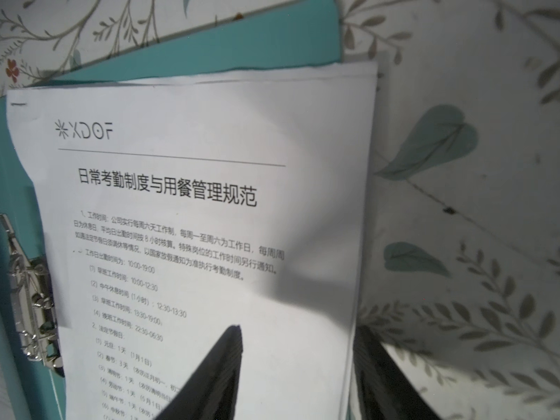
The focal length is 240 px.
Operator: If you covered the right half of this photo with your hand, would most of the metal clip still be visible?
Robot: yes
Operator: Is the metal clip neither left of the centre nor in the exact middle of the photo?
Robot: no
